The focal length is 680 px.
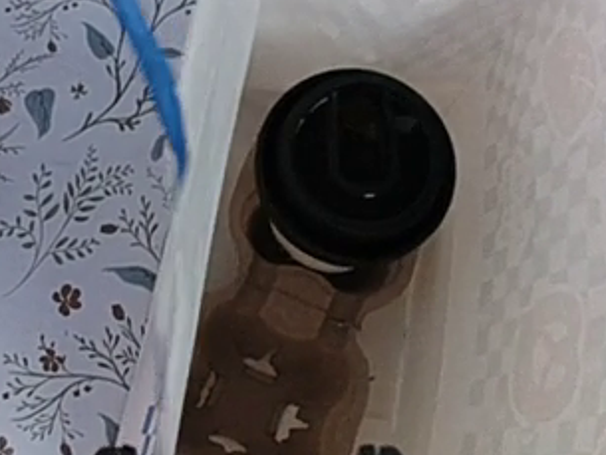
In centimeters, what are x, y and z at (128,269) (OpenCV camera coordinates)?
(-9.9, 2.5, 37.6)

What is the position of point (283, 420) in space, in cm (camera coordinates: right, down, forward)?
(-0.9, 10.0, 34.3)

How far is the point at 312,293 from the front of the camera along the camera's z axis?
36.0cm

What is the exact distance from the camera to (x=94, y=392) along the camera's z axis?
0.351m

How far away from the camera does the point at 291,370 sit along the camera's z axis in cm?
35.1

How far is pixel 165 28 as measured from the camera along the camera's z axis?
0.430 meters

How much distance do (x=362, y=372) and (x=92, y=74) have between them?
0.245 m

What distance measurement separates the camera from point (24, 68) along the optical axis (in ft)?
1.304

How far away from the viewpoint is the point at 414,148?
0.275 m

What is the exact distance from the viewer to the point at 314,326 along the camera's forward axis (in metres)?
0.356

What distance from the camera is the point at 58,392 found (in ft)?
1.134

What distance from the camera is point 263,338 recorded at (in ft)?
1.151

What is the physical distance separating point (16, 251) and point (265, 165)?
0.174 meters

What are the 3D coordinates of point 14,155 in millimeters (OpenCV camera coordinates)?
(-172, -40, 379)
